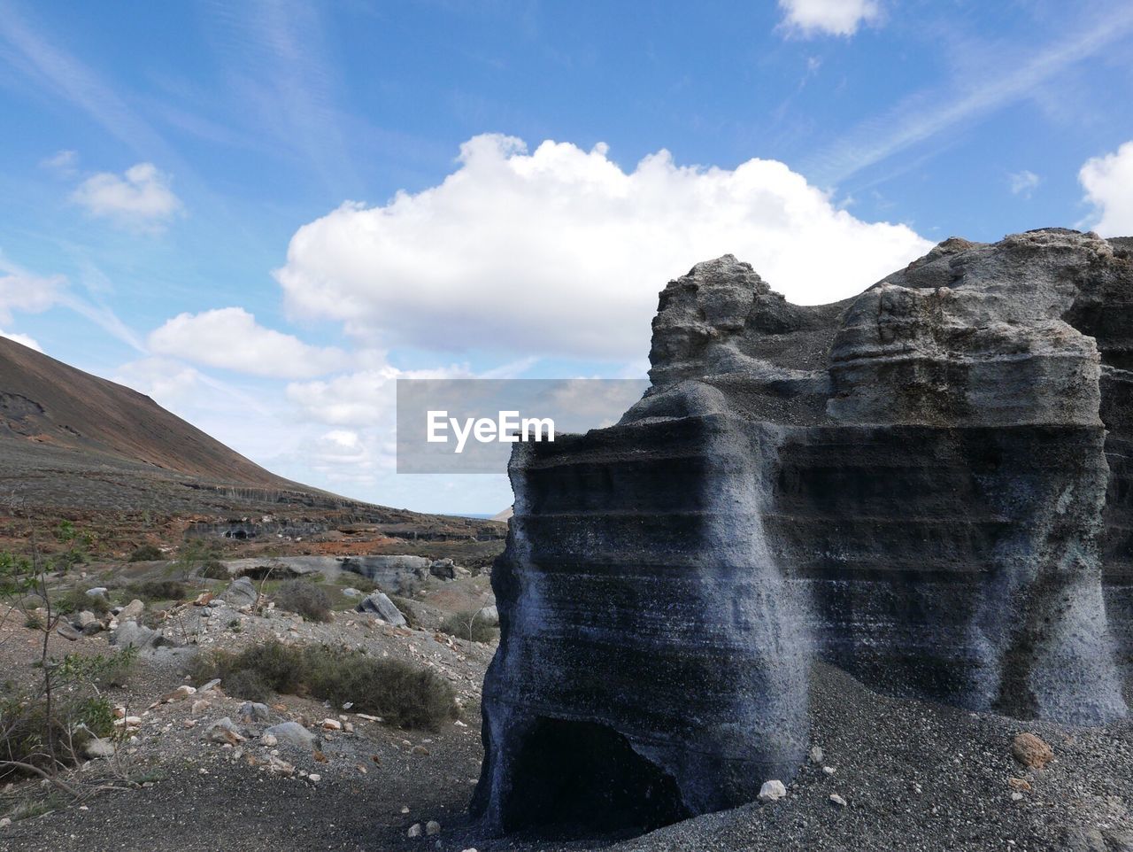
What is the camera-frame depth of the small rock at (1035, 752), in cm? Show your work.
Edge pixels: (1013, 738), (1049, 763)
Real span across the line of sight ≈ 29.4 cm
Apparent span = √((1049 − 1013)² + (763 − 738)²) = 44 px
Focal length ≈ 790 px
Distance = focal length × real span ÷ apparent span = 790 × 29.4 ÷ 44 = 527.9 cm
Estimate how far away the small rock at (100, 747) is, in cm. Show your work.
Edge pixels: (81, 749), (115, 746)
Real span across the line of sight ≈ 36.9 cm
Apparent span = √((115 − 81)² + (749 − 746)²) = 34 px
Distance = focal length × real span ÷ apparent span = 790 × 36.9 ÷ 34 = 857.4 cm
